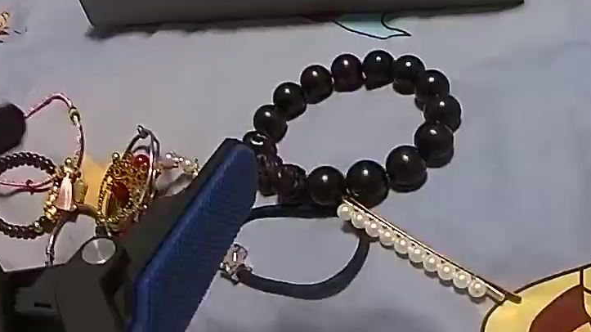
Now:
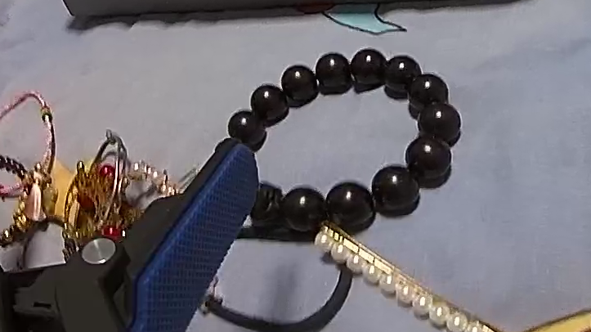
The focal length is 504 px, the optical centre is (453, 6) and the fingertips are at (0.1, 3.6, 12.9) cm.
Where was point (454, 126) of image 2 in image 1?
[455, 114]
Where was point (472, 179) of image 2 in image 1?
[472, 159]
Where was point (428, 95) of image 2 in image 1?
[432, 89]
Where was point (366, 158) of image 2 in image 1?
[378, 143]
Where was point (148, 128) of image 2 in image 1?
[177, 123]
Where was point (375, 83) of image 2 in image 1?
[385, 80]
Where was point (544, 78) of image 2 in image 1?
[534, 74]
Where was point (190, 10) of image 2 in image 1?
[208, 19]
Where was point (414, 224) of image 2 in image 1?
[422, 197]
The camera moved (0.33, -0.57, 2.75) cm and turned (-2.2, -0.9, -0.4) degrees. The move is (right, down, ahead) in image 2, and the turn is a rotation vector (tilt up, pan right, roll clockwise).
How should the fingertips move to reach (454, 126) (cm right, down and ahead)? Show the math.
Match in image 1: (455, 114)
Lens distortion: small
With the camera's turn undone = (455, 114) rotated by (2.2, 0.9, 0.4) degrees = (462, 94)
Disparity in y = 94 - 126 = -32 px
Pixels from centre = 94 - 6 = 88 px
Depth = (focal length * move down - pixels from centre * move ahead) / disparity = (504 * (-0.57) - 88 * 2.75) / (-32) = (-287.28 - 242) / (-32) = -529.28 / (-32) = 16.5 cm
Right of the camera = (x - centre x) * depth / focal length = (454 - 453) * 16.5 / 504 = 0.0 cm
Down from the camera = (y - centre y) * depth / focal length = (126 - 6) * 16.5 / 504 = 3.9 cm
From the fingertips = (right, down, depth) - fingertips = (0.0, 3.9, 16.5) - (0.1, 3.6, 12.9) = (-0.1, 0.3, 3.6) cm
If I closed now, would that point be between the fingertips? no
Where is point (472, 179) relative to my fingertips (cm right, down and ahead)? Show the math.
Match in image 1: (472, 159)
Lens distortion: small
With the camera's turn undone = (472, 159) rotated by (2.2, 0.9, 0.4) degrees = (479, 138)
Disparity in y = 138 - 179 = -41 px
Pixels from centre = 138 - 6 = 132 px
Depth = (focal length * move down - pixels from centre * move ahead) / disparity = (504 * (-0.57) - 132 * 2.75) / (-41) = (-287.28 - 363) / (-41) = -650.28 / (-41) = 15.9 cm
Right of the camera: about 0.6 cm
Down from the camera: about 5.7 cm
From the fingertips = (right, down, depth) - fingertips = (0.6, 5.7, 15.9) - (0.1, 3.6, 12.9) = (0.5, 2.1, 3.0) cm
If I closed now, would that point be between the fingertips? no
